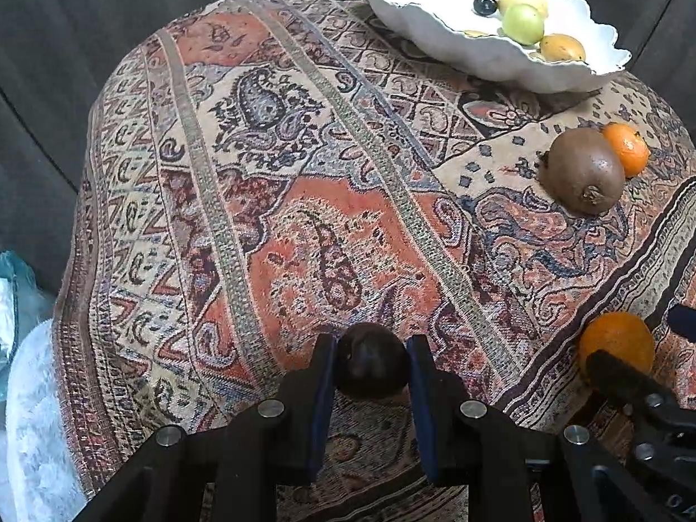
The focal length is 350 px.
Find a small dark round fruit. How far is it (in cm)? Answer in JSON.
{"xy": [373, 368], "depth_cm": 10.5}
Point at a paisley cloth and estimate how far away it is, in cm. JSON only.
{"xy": [320, 191], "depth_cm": 19.3}
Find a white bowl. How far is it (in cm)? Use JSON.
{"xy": [493, 45], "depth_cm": 19.3}
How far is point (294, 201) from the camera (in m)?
0.189
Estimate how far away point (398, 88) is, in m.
0.245
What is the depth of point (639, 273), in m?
0.191
